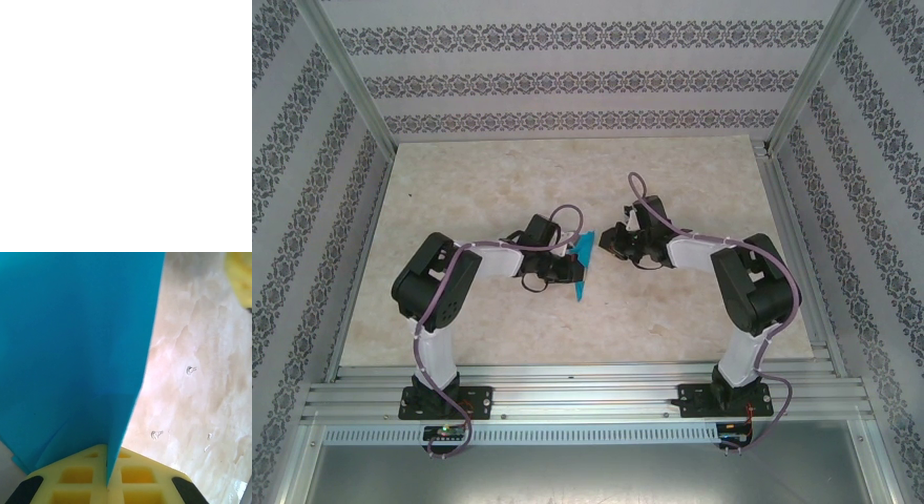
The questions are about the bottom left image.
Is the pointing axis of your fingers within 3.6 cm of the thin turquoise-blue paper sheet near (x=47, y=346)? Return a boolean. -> False
